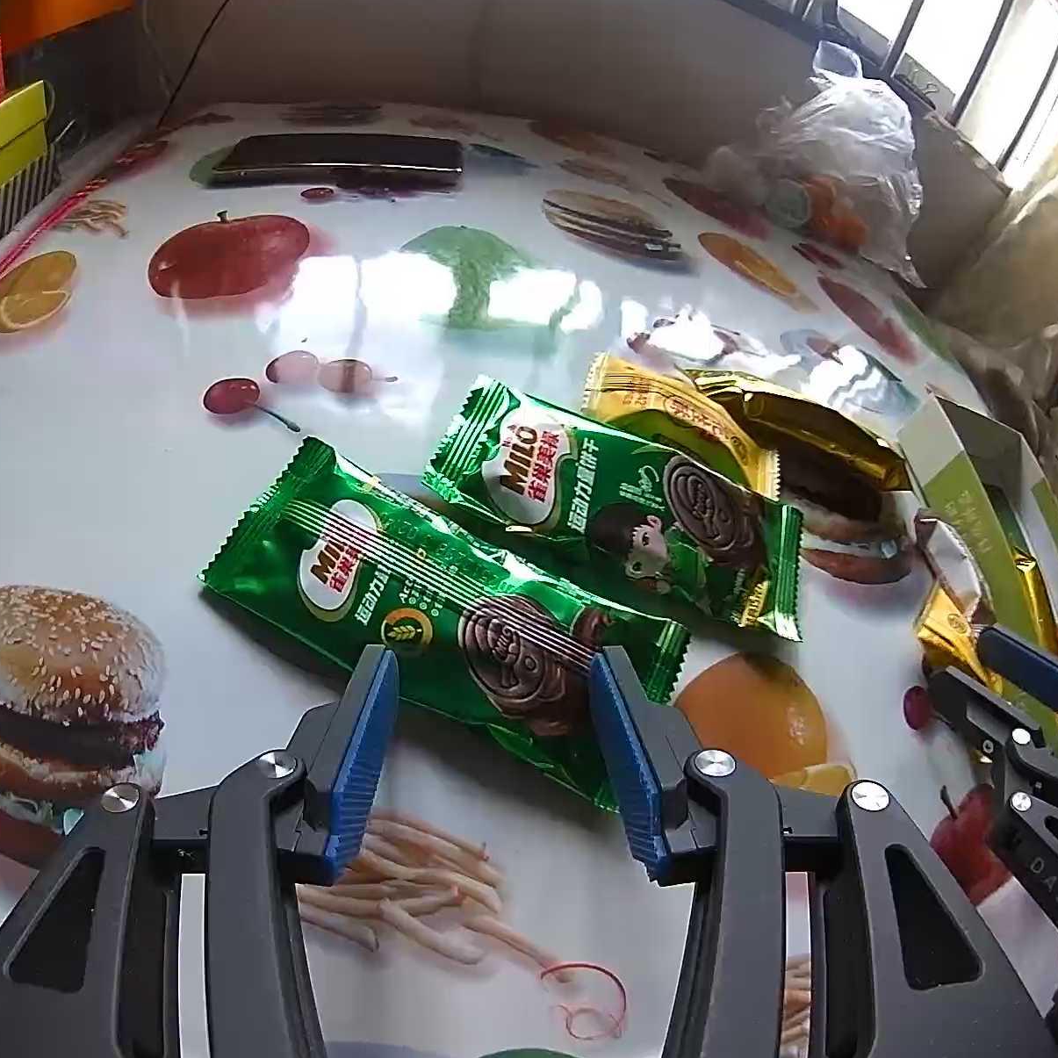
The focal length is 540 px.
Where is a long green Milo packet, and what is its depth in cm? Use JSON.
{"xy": [334, 555], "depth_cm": 13.4}
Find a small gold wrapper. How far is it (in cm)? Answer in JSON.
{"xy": [626, 396], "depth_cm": 18.3}
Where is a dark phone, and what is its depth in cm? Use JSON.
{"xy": [265, 159], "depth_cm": 26.7}
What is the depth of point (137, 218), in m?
0.227
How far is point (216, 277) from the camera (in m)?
0.204
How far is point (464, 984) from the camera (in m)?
0.095
